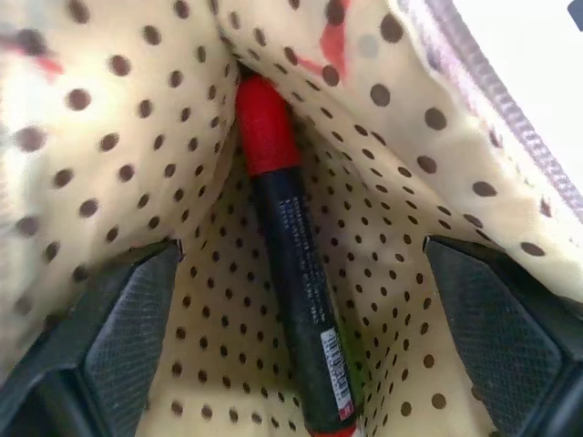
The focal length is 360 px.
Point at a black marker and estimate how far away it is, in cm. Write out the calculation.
Location: (296, 274)
Endpoints: (269, 263), (315, 252)
Apparent size = √((315 − 269)² + (263 − 252)²) = 47 px
Actual size ≈ 1.6 cm
Depth = focal length × actual size ÷ apparent size = 360 × 1.6 ÷ 47 = 12.3 cm
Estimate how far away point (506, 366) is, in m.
0.07
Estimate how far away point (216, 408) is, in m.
0.12
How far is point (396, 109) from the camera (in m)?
0.06
